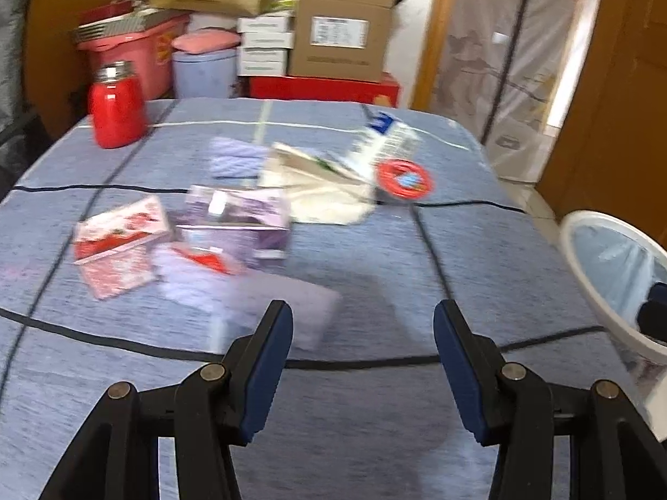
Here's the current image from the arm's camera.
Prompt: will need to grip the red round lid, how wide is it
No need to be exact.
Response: 5 centimeters

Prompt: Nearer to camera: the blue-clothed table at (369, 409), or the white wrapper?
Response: The blue-clothed table

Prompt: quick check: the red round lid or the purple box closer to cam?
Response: The purple box

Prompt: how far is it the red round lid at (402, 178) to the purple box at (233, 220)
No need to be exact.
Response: 14 centimeters

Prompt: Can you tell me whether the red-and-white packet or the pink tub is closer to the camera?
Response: The red-and-white packet

